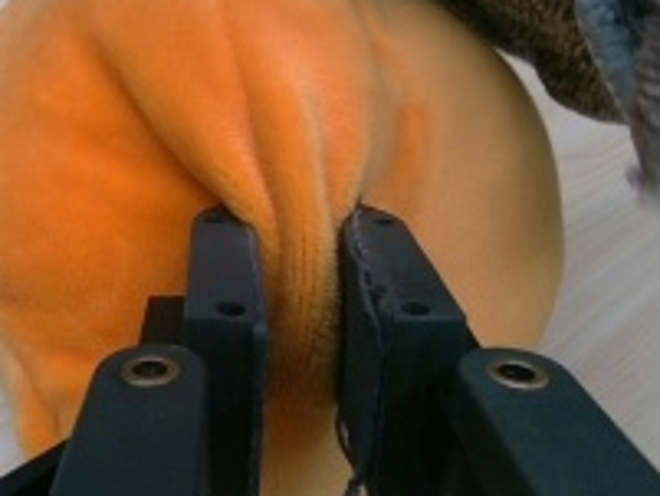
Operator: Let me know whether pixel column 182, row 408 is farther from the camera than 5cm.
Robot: Yep
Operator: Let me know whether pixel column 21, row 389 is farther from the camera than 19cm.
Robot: Nope
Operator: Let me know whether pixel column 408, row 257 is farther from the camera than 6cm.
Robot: Yep
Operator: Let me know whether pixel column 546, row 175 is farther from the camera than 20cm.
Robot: Nope
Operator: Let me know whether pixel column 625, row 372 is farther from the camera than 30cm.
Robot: Nope
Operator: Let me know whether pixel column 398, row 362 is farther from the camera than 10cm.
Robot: Nope
